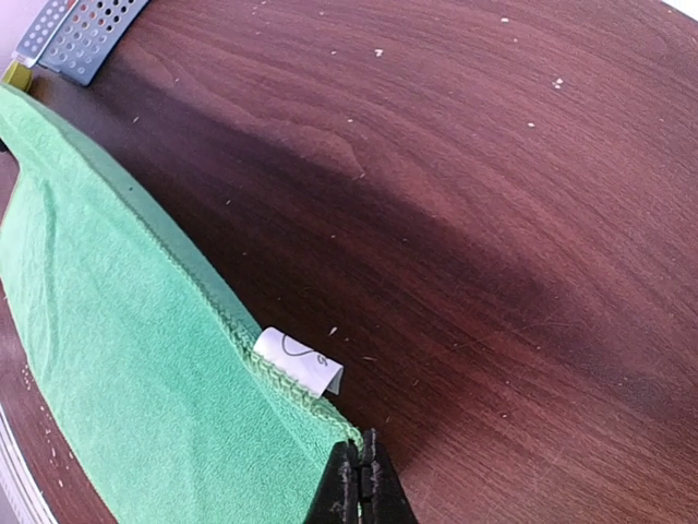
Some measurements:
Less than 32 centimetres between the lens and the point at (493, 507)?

yes

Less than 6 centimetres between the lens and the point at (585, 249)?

no

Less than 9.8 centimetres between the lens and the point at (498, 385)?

no

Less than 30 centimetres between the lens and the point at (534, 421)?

yes

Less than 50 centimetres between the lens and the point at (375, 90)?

yes

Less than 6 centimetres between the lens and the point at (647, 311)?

no

